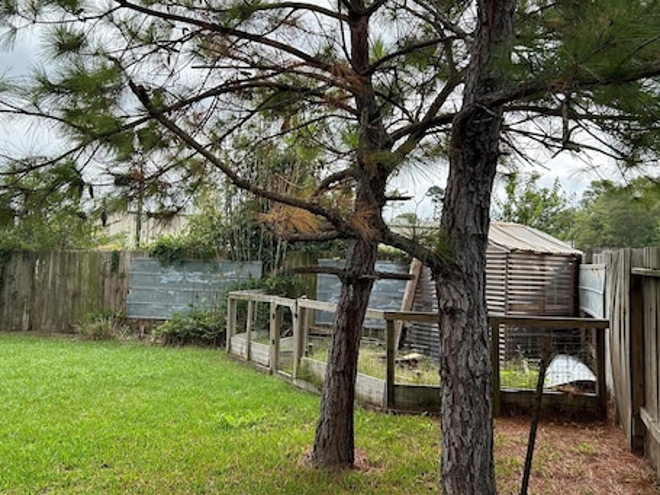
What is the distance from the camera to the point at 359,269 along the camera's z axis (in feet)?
13.4

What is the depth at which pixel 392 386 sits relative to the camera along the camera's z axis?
5.54 meters

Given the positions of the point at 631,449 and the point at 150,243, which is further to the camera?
the point at 150,243

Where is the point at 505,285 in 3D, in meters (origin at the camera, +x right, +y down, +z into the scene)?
(2.14, 0.45, 7.94)

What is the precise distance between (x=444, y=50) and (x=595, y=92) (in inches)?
89.5

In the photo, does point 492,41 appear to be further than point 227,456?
No

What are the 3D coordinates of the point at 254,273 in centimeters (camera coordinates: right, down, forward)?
(-123, 42, 1045)

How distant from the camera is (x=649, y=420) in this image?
13.4ft

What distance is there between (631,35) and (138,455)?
382 cm

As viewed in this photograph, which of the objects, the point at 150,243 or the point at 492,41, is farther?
the point at 150,243

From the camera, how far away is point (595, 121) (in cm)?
226

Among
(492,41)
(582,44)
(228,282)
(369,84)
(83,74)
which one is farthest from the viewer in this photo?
(228,282)

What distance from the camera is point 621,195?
3.94m

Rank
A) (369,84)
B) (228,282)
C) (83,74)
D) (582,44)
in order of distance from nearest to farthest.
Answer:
(582,44), (83,74), (369,84), (228,282)

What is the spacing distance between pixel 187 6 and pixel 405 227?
1775 millimetres

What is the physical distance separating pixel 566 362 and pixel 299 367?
2616mm

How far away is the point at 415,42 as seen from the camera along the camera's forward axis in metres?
4.08

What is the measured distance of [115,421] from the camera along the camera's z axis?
5.13 meters

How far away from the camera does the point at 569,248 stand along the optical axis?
8.75 meters

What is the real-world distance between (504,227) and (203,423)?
5.81 m

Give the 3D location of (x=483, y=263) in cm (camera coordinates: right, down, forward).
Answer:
(63, 6, 266)

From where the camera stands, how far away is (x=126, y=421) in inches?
203

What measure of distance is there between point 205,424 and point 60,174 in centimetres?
262
